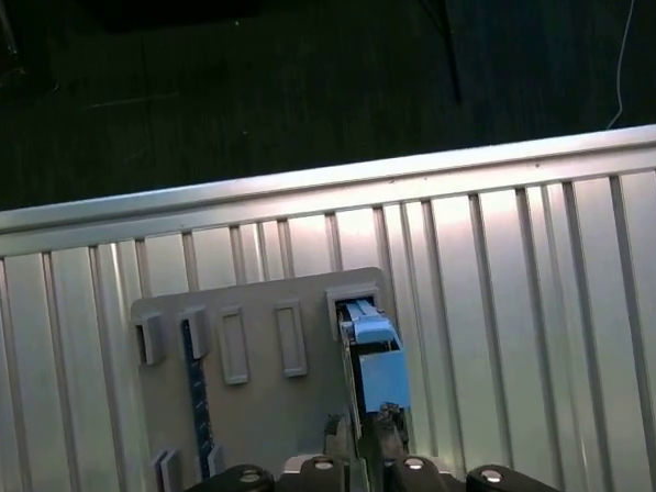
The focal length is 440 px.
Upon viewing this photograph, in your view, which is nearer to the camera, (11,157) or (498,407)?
(498,407)

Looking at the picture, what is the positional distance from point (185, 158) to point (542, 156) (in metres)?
1.00

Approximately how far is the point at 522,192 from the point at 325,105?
2.916 ft

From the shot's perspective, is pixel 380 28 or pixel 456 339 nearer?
pixel 456 339

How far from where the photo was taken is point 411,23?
1.18 m

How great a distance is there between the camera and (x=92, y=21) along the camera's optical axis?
3.847 ft

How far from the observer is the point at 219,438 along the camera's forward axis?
0.34 metres

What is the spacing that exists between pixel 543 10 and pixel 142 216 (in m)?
1.29

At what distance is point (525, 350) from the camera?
0.35 metres

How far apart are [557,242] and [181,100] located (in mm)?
1074

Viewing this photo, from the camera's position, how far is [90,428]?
13.90 inches

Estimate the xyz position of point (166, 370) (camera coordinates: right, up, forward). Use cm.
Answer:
(-12.9, -10.0, 34.6)

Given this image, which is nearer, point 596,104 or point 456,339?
point 456,339

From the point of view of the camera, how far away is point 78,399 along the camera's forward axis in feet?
1.16

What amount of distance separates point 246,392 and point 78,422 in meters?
0.14

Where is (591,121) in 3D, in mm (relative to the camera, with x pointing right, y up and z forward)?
(725, 343, 1185)

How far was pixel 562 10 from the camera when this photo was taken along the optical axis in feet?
3.94

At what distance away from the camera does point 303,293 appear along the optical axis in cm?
34.7

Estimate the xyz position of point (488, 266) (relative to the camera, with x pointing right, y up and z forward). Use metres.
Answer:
(0.132, -0.017, 0.357)

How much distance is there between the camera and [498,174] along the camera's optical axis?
0.36 metres

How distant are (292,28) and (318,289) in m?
1.04
